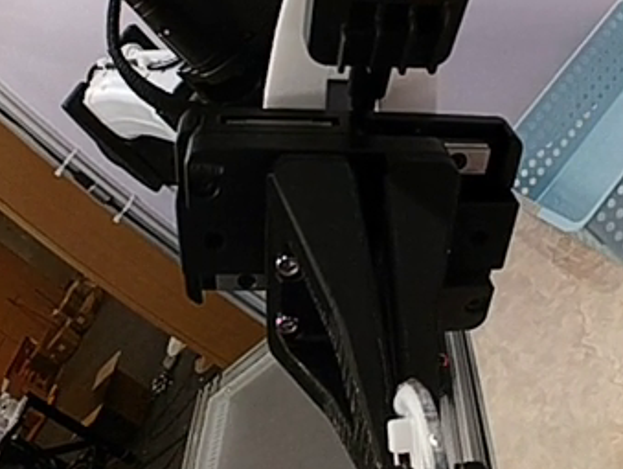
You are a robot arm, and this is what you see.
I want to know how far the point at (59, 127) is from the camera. 82.1 centimetres.
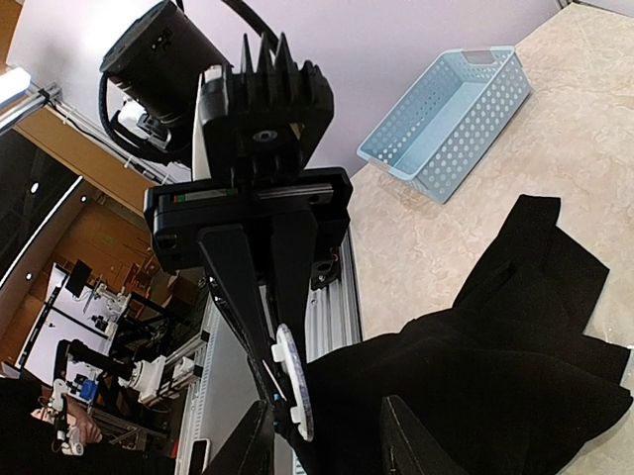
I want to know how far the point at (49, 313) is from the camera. 261.4 centimetres.
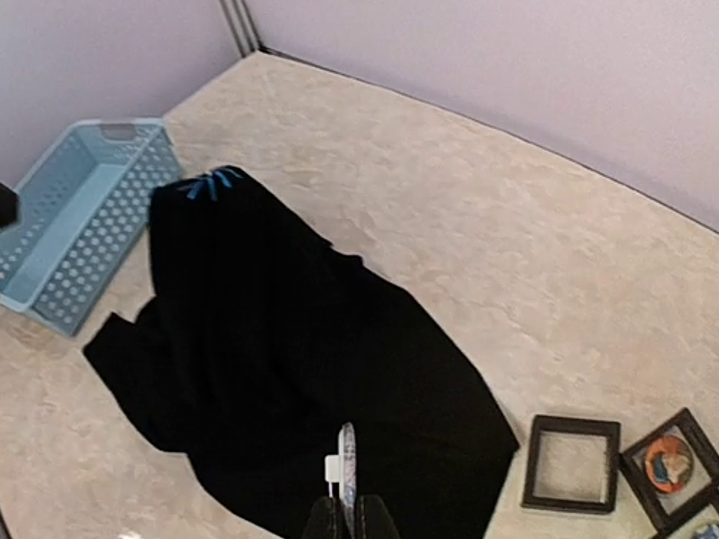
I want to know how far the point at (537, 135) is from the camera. 54.4 centimetres.
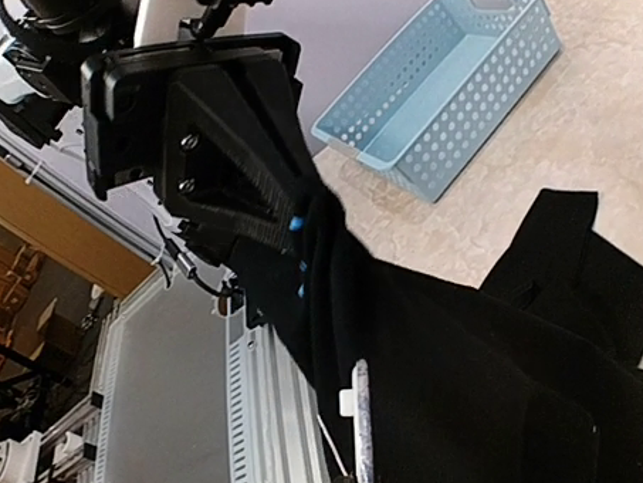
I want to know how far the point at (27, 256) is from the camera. 477.7 centimetres.
